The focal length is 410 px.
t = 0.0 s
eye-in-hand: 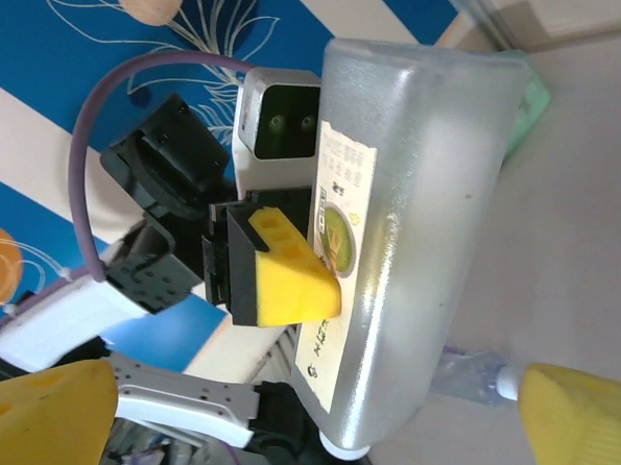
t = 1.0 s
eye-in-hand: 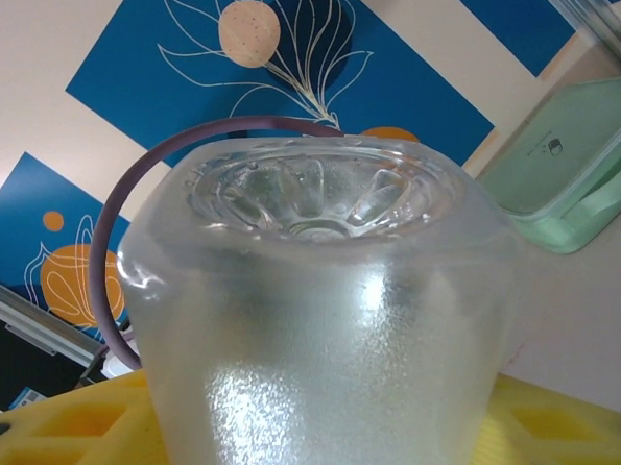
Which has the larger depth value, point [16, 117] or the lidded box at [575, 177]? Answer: It's point [16, 117].
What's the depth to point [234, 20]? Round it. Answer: Point [234, 20] sits about 66 cm away.
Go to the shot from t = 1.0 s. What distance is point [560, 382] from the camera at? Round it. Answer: 48 cm, roughly.
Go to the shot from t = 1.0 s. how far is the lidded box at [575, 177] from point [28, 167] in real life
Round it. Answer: Just about 84 cm.
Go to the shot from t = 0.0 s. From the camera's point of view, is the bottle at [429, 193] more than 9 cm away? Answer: Yes.
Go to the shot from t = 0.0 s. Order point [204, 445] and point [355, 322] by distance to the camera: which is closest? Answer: Point [355, 322], by the look of it.
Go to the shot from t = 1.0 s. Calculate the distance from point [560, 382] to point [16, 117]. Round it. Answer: approx 87 cm
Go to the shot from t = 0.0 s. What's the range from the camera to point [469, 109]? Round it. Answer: The depth is 12 cm.
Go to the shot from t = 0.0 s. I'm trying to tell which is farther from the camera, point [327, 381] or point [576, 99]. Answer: point [576, 99]
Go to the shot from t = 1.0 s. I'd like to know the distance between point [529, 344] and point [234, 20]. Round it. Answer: 66 cm
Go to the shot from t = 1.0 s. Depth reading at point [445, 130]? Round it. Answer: 73 cm or so.
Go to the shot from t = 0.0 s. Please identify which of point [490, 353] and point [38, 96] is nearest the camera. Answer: point [490, 353]
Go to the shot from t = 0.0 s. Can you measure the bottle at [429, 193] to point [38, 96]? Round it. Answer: 70 cm
